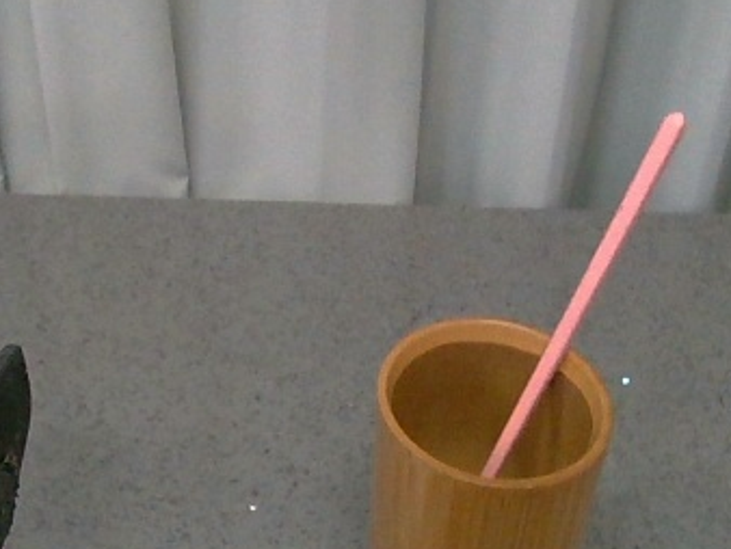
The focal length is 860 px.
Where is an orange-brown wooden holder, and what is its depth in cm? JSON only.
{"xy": [492, 526], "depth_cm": 28.5}
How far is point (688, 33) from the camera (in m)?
0.60
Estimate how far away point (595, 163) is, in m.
0.68
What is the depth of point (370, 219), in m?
0.63
